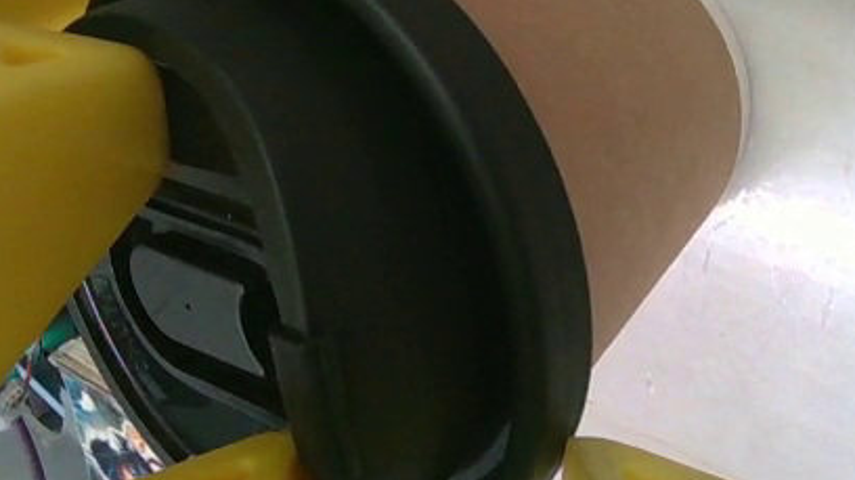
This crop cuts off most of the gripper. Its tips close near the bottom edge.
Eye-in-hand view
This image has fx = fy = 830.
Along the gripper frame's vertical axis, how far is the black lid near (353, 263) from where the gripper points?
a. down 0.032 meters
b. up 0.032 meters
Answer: b.
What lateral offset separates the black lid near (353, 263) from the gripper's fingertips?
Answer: Left 0.008 meters
